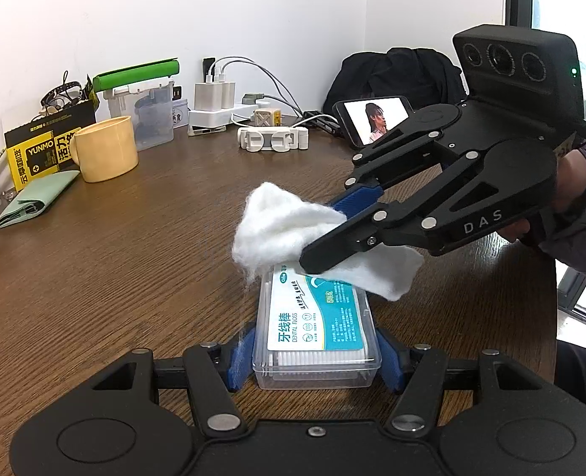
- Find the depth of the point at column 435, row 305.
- Close to 186 mm.
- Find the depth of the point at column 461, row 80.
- Close to 910 mm.
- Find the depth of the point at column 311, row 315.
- Close to 145 mm.
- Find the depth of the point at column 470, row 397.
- Close to 122 mm.
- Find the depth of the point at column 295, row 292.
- Close to 160 mm.
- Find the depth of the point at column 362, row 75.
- Close to 963 mm.
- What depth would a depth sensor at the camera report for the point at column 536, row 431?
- Close to 42 mm.
